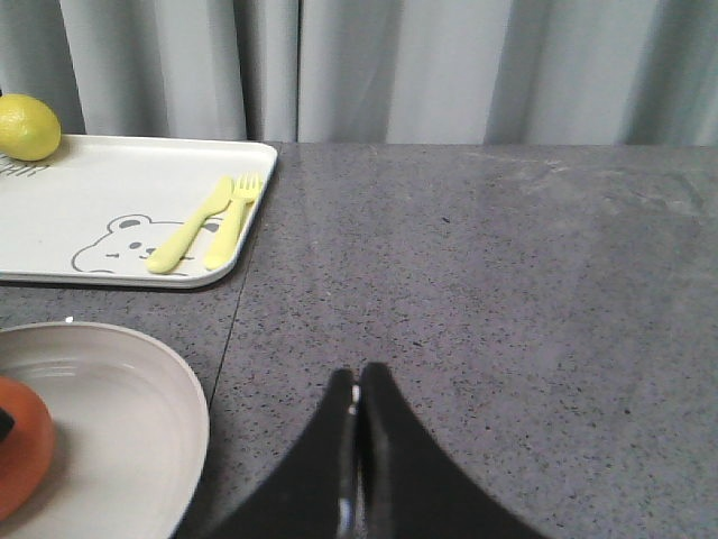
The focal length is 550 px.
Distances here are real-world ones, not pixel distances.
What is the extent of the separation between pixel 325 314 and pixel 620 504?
0.681 feet

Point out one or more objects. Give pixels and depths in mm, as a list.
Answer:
- tray (67, 215): 496 mm
- plate (112, 426): 303 mm

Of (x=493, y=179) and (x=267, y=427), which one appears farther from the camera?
(x=493, y=179)

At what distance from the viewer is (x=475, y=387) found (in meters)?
0.334

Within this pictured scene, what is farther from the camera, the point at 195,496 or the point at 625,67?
the point at 625,67

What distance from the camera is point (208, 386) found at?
33.1cm

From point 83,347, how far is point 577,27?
1.963ft

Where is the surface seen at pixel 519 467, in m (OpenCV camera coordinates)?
(0.085, 0.109, 0.288)

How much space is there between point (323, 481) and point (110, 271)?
0.395 m

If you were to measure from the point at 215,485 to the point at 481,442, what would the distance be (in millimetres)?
140

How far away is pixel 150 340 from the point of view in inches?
12.61

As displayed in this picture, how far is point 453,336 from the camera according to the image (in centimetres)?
37.4

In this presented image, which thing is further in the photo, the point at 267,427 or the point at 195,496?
the point at 267,427

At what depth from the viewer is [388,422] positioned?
8.8 cm

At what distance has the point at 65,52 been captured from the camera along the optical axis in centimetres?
65.0

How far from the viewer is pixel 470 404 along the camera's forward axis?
323 millimetres

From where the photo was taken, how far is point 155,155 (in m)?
0.613

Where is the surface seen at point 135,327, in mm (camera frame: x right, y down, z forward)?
(-149, 48, 375)
